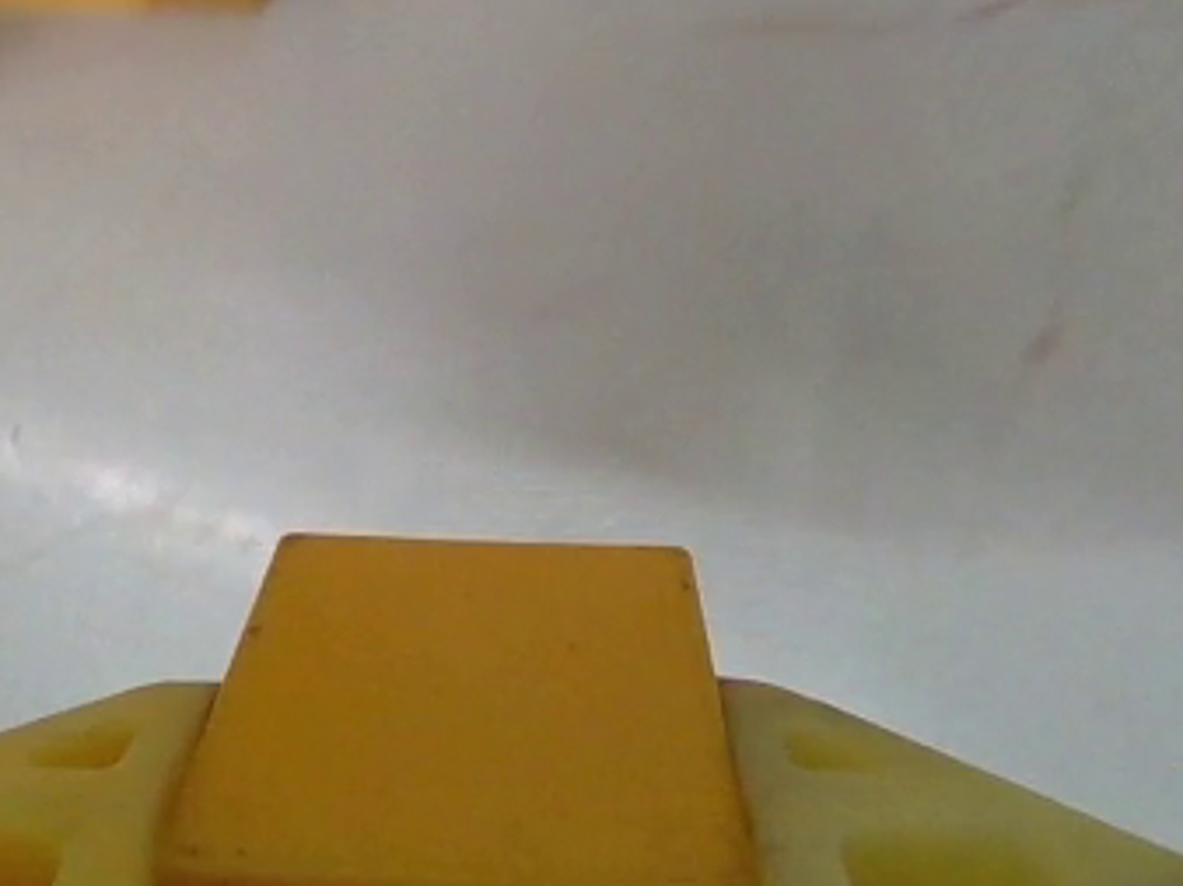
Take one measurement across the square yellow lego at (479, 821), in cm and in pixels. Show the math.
True size ≈ 3.0 cm
Endpoints: (170, 818), (744, 824)
Size in the image = √((744 - 170)² + (824 - 818)²) = 574 px
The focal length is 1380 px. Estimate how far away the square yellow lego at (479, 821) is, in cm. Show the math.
Distance from the camera = focal length × true size / size in the image = 1380 × 3.0 / 574 = 7.2 cm
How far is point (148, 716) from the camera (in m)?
0.085
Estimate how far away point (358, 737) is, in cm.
7.8
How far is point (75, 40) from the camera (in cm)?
15.6
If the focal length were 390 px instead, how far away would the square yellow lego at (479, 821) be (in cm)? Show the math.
Distance from the camera = focal length × true size / size in the image = 390 × 3.0 / 574 = 2.0 cm
